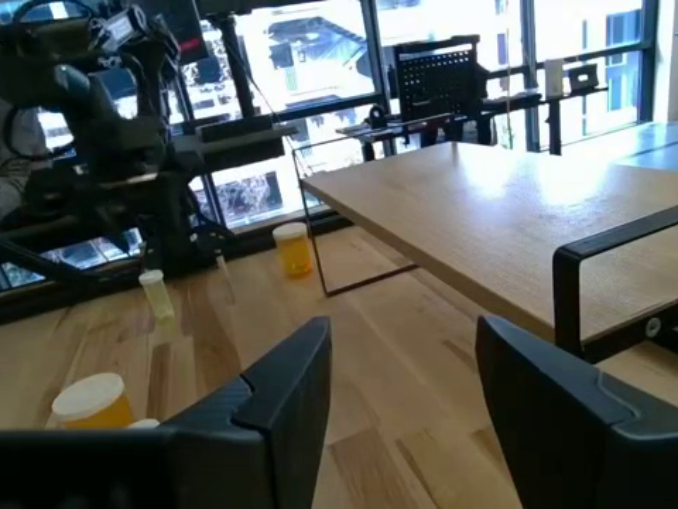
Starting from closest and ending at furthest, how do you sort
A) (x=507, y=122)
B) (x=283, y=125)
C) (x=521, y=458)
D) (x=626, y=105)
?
(x=521, y=458) → (x=283, y=125) → (x=507, y=122) → (x=626, y=105)

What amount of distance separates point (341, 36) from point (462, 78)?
1.352 m

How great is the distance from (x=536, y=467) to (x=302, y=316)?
1.502ft

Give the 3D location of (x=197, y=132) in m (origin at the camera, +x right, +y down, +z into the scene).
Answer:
(-0.371, -0.321, 1.235)

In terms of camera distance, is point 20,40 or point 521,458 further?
point 20,40

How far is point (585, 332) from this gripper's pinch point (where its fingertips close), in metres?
0.085

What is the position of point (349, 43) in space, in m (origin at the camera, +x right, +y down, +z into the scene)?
(0.083, -1.554, 3.382)

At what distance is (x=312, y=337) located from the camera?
0.303ft

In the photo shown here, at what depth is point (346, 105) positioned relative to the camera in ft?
11.371

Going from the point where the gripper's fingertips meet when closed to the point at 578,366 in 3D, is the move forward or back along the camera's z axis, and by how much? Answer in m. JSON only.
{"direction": "back", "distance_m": 0.032}

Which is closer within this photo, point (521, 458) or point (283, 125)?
point (521, 458)

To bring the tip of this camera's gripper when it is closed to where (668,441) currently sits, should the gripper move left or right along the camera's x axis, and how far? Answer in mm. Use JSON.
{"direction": "right", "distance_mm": 18}

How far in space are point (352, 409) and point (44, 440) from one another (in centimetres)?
34.5

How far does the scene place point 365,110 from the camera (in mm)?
3508

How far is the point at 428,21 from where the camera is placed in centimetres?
343.2

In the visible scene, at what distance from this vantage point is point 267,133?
44.10 inches

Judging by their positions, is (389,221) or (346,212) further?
(346,212)

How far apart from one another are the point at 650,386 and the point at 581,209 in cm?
15.5

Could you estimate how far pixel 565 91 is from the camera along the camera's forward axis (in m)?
2.659

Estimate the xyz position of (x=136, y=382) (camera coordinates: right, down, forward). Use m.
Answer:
(-0.199, 0.126, 0.465)

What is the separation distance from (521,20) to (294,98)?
1.918 metres

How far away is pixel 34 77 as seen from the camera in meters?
0.463

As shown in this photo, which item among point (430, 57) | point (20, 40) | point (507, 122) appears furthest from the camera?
point (507, 122)

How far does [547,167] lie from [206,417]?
0.380 metres

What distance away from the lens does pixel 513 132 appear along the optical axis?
11.524 feet

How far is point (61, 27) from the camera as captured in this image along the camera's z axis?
0.490m

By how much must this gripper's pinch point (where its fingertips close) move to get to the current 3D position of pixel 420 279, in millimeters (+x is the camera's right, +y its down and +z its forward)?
(81, 11, 445)
